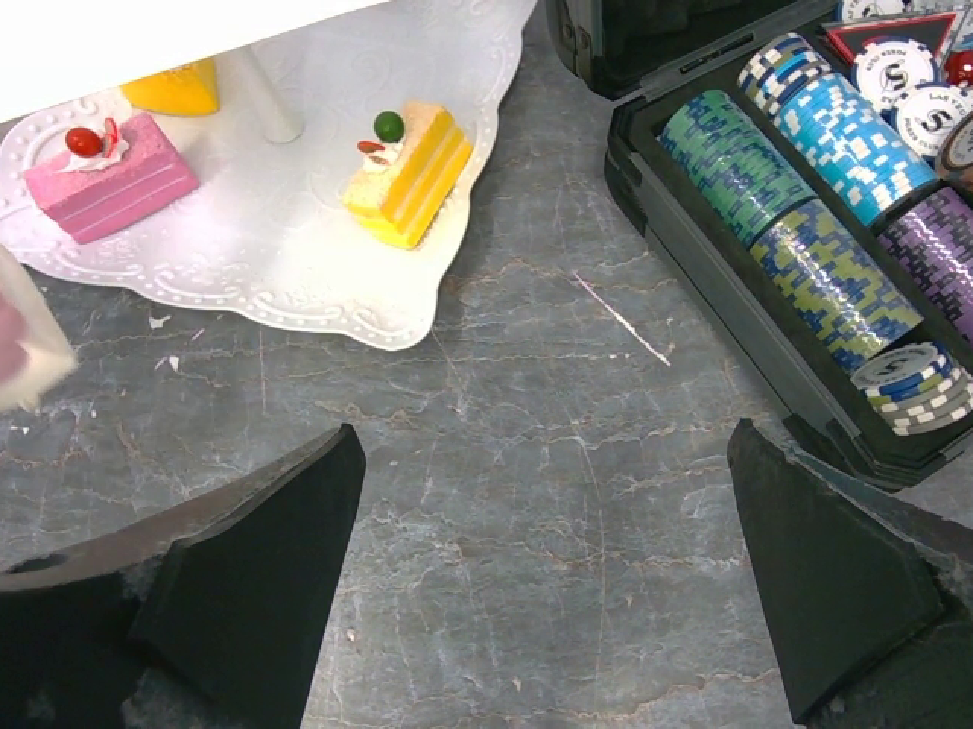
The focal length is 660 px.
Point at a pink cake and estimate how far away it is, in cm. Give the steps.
Pixel: (96, 201)
Edge pixels: (43, 210), (168, 141)
Size in the image = √((168 − 43)² + (210 − 141)²) = 143 px
Real size ≈ 6.5 cm
Distance = focal length × real size / size in the image = 660 × 6.5 / 143 = 30.0 cm
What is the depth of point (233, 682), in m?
0.090
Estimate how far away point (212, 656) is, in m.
0.084
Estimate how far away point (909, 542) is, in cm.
8.1
